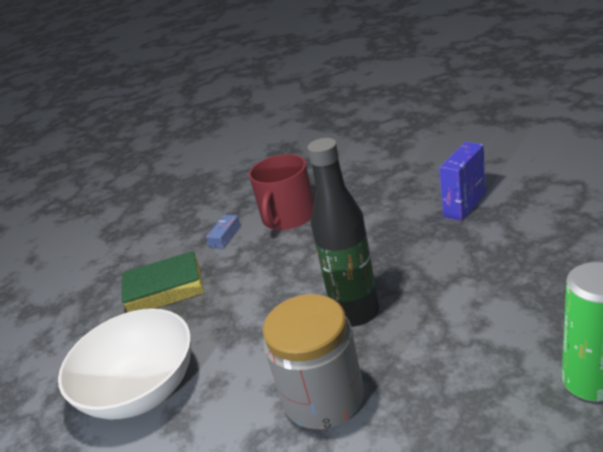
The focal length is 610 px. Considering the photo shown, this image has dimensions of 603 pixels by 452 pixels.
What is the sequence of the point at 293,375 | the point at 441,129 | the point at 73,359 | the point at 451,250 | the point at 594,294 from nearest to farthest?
the point at 594,294
the point at 293,375
the point at 73,359
the point at 451,250
the point at 441,129

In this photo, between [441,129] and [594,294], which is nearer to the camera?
[594,294]

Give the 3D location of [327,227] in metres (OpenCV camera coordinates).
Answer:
(0.028, 0.002, 0.657)

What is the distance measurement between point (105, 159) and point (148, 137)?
0.113 metres

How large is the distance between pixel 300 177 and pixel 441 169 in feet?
0.678

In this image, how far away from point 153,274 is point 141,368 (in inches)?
6.19

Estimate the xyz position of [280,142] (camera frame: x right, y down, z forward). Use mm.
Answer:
(-42, -165, 1201)

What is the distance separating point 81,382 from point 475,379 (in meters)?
0.443

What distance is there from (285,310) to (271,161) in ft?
1.329

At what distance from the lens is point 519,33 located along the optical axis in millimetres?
1435

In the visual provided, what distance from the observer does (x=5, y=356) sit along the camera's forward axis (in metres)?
0.818

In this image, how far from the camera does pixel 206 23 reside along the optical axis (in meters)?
2.133

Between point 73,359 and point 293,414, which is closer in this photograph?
point 293,414

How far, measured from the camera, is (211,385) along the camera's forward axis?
0.698 metres

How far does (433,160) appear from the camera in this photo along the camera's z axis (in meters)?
1.022

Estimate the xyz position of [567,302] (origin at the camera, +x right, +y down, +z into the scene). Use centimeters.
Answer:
(23.8, 6.9, 54.3)

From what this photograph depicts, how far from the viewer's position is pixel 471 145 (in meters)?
0.867

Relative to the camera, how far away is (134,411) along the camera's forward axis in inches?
25.19

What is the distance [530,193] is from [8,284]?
0.817m

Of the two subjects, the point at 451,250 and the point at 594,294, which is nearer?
the point at 594,294

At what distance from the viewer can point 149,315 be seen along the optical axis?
749 mm

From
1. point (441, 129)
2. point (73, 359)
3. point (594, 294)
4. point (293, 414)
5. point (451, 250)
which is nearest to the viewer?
point (594, 294)

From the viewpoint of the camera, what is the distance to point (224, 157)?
119.5 cm
